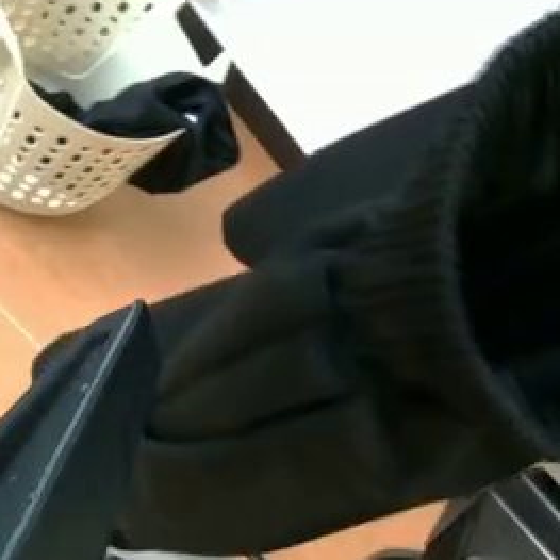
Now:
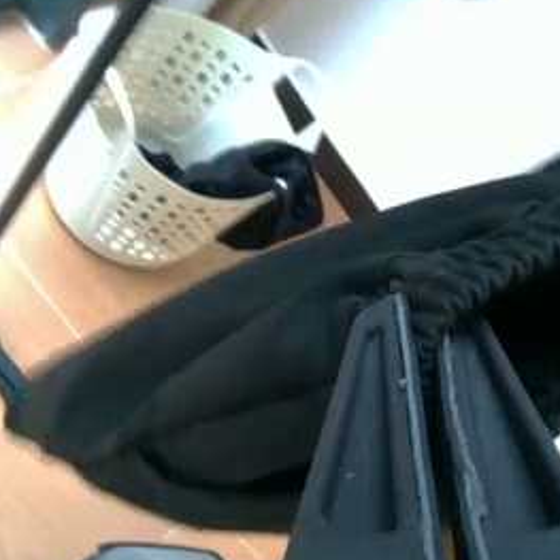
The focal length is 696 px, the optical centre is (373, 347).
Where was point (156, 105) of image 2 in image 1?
[49, 39]
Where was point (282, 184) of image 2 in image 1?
[192, 119]
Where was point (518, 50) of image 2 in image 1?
out of view
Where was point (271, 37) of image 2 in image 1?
out of view
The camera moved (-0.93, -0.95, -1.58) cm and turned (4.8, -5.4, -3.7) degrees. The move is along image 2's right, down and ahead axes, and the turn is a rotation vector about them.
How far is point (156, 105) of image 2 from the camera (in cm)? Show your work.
Match in image 1: (49, 39)
Lens distortion: small
Without the rotation = (49, 39) rotated by (-4.8, 5.4, 3.7) degrees = (152, 99)
Shift in y = 99 - 105 = -6 px, too small to triangulate
Depth by eye ~ 129.6 cm
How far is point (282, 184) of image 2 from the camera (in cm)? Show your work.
Match in image 1: (192, 119)
Lens distortion: small
Without the rotation = (192, 119) rotated by (-4.8, 5.4, 3.7) degrees = (276, 177)
Shift in y = 177 - 184 = -7 px, too small to triangulate
Depth by eye ~ 115.0 cm
